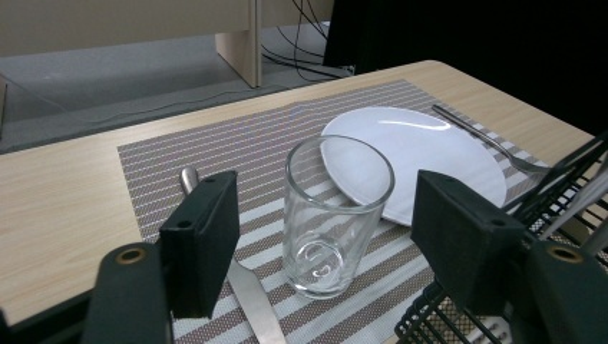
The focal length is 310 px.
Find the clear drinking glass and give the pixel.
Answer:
[337,215]

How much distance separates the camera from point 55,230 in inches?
10.15

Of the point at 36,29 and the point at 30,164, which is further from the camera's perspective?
the point at 36,29

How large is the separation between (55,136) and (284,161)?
4.691ft

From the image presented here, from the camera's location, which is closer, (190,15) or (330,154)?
(330,154)

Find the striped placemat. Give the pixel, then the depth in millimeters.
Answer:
(235,144), 362 millimeters

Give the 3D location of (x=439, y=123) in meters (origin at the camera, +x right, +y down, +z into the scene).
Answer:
(0.176, -0.063, 0.401)

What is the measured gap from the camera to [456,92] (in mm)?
511

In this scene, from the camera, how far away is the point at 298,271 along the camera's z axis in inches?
8.30

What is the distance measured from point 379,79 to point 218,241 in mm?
497

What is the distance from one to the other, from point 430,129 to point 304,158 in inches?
10.51

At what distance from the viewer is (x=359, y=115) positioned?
399 millimetres

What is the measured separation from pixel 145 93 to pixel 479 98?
5.367 feet

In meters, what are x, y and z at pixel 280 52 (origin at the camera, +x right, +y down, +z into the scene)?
(-0.160, -0.838, 2.163)

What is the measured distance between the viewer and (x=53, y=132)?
4.388 ft

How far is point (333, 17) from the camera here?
1.529 meters

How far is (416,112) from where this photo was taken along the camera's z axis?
413mm

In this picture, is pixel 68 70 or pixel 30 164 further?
pixel 68 70

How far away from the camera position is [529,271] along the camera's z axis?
62 mm
